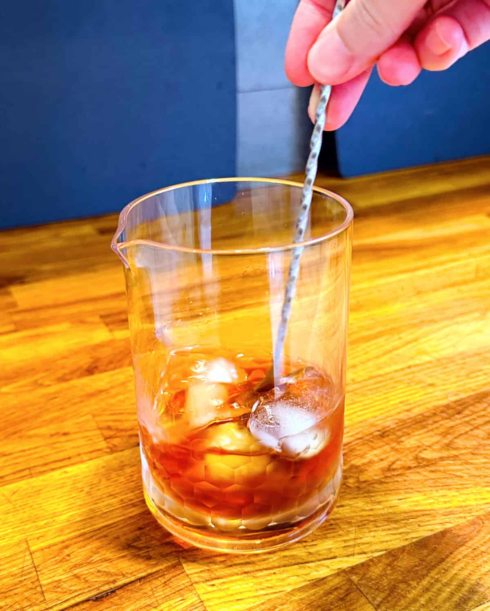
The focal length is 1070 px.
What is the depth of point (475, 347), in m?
0.592
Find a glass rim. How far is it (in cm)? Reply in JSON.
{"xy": [231, 252], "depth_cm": 40.3}
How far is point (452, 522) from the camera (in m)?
0.458
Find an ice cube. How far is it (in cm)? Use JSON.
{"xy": [292, 420], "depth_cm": 43.7}
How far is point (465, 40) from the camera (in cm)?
49.4
